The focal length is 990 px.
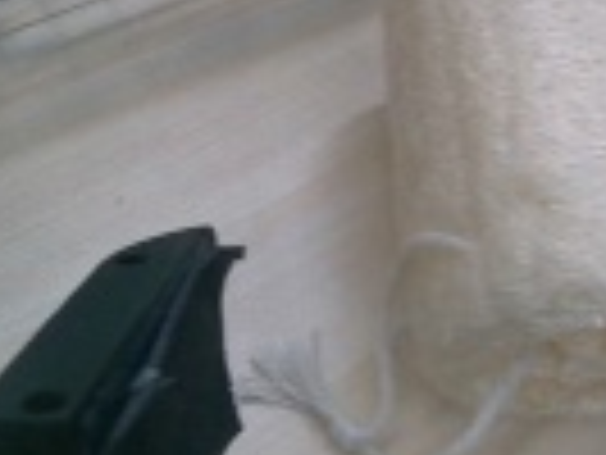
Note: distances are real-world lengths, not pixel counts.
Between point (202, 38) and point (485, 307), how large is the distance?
0.10 metres

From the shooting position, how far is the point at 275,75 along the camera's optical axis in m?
0.21

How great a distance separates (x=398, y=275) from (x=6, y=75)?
9.0 centimetres

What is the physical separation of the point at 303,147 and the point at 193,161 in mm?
23

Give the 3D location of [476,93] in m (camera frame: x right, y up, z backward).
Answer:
(0.028, 0.022, -0.158)

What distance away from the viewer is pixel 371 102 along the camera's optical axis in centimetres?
21.7

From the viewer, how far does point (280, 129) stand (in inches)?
8.23

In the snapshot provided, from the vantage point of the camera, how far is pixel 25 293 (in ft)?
0.60

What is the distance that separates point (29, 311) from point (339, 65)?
0.09 metres

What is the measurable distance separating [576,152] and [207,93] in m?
0.09

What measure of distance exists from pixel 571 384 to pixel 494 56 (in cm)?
6.2

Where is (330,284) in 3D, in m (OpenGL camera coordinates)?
(0.006, -0.011, -0.194)

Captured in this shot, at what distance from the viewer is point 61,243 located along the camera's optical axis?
18.9cm

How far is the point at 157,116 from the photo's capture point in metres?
0.20

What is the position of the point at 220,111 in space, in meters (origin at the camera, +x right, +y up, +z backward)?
(-0.016, 0.024, -0.209)

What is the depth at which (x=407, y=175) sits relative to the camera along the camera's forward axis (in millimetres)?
172

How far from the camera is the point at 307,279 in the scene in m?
0.19

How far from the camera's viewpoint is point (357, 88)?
0.714 ft
